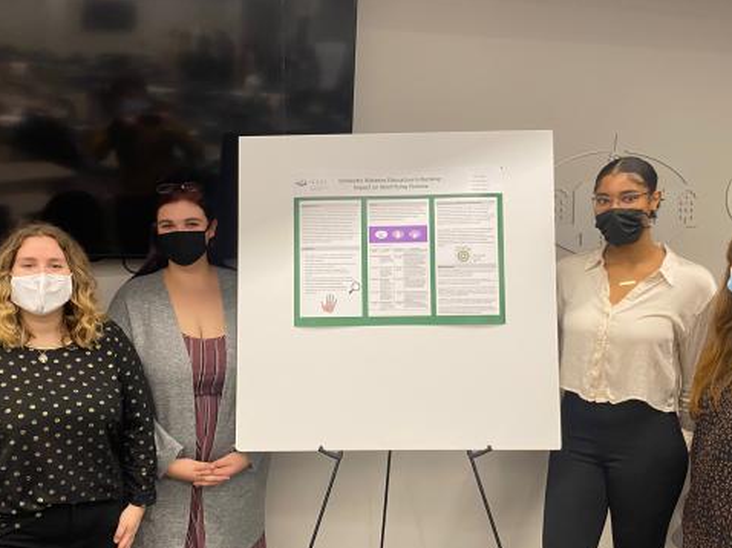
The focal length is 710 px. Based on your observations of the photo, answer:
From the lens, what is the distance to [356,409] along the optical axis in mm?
1884

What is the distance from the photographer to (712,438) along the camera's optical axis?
176 cm

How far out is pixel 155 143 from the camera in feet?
7.17

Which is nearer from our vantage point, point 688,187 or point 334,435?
point 334,435

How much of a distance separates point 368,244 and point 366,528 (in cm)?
124

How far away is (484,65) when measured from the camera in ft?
8.39

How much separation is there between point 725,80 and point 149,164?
222cm

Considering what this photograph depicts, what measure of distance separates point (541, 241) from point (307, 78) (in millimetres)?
927

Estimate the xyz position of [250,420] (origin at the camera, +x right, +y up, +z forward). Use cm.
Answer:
(-31, -39, 186)

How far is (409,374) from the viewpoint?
74.3 inches

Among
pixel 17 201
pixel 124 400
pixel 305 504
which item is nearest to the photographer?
pixel 124 400

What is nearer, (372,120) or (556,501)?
(556,501)

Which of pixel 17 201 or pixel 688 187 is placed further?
pixel 688 187

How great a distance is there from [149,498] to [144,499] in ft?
0.04

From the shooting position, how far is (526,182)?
1910 mm

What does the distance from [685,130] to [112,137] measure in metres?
2.12

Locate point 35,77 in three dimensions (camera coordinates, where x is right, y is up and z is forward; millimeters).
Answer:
(-952, 566, 2057)

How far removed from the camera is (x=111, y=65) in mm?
2105

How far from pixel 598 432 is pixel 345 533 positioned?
3.49 feet

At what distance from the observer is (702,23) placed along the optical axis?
2.78 m

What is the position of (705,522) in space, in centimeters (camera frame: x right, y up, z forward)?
(86, -63, 178)

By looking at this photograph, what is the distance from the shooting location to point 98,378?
1696 millimetres

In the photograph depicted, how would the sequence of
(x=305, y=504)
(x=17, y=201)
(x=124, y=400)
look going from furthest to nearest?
1. (x=305, y=504)
2. (x=17, y=201)
3. (x=124, y=400)
